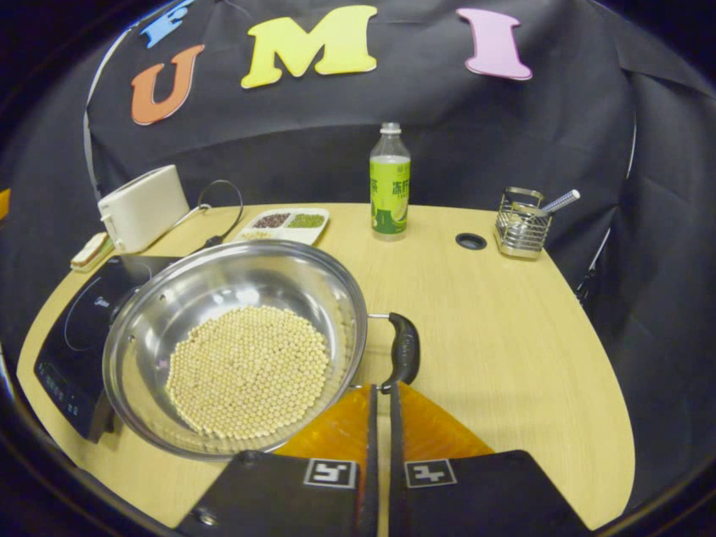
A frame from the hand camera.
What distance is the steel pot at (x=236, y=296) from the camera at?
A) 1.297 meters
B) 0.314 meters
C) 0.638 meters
B
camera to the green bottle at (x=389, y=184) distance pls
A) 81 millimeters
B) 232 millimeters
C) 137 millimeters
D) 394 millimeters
D
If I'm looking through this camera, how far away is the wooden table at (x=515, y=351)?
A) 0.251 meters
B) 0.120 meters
A
